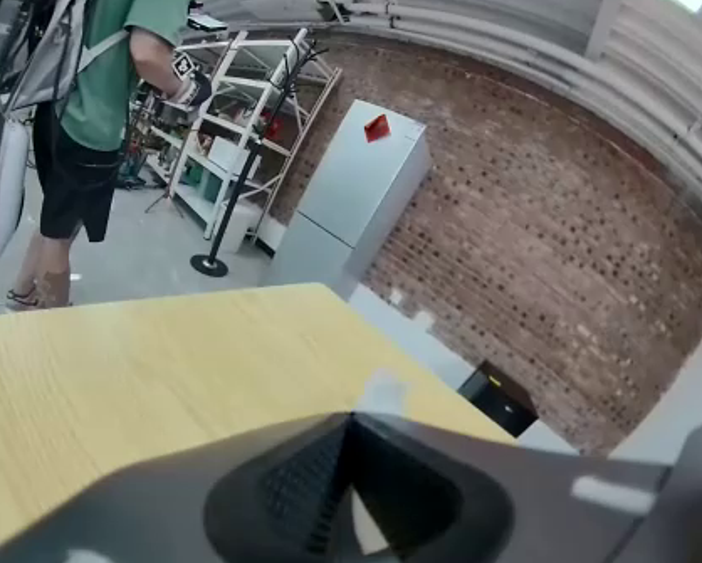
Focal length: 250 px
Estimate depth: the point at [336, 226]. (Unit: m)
1.54
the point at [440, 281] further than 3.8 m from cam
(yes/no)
No
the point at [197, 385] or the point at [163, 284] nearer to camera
point at [197, 385]
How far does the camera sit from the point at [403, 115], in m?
1.90
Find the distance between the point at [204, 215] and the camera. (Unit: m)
2.06
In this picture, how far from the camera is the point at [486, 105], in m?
1.62
